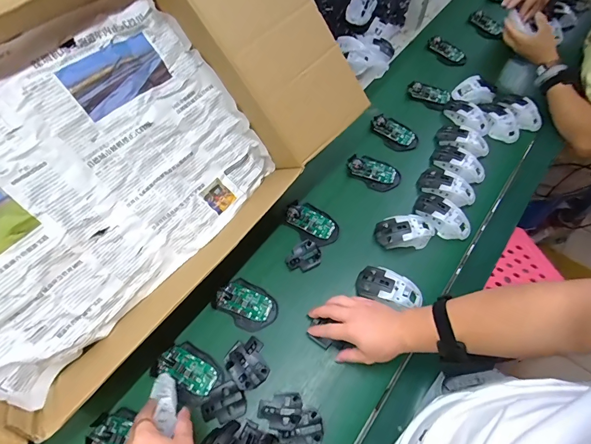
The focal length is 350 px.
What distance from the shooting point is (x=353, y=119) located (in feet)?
2.010

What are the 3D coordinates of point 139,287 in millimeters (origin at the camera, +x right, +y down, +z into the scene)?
(-235, 98, 546)

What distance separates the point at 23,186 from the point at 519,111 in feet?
3.044

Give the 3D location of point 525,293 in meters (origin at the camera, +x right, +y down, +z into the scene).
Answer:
(0.259, 0.080, 0.384)

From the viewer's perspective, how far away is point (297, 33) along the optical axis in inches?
21.80

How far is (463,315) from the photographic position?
1.431 ft

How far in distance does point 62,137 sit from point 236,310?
36.2 cm

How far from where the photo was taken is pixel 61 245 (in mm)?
484

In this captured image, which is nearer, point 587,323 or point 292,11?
point 587,323

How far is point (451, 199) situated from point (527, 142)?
0.300 m

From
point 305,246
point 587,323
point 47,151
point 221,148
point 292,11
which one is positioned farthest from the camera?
point 305,246

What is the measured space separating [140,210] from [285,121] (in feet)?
0.860

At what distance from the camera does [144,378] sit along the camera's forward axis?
1.921 ft

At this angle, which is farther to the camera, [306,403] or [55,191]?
[306,403]

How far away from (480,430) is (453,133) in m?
0.628

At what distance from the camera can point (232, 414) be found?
0.538m

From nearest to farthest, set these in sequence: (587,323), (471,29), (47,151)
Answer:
1. (587,323)
2. (47,151)
3. (471,29)

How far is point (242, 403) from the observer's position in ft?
1.797

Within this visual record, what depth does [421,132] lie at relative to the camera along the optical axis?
799 millimetres

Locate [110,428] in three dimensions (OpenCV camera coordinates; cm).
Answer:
(-26.8, 30.1, 52.9)

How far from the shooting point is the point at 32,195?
47.2 cm

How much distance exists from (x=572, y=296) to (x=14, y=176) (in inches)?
25.80

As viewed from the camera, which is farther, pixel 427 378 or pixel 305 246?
pixel 305 246
